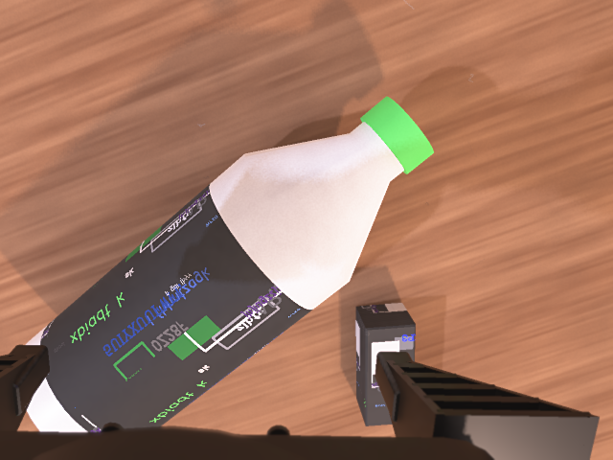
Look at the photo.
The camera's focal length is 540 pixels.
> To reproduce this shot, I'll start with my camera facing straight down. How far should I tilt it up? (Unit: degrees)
21
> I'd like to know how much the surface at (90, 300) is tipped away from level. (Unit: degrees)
73
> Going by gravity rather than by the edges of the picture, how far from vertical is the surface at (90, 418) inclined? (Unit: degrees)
89
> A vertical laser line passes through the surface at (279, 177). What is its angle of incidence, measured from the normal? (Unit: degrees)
55
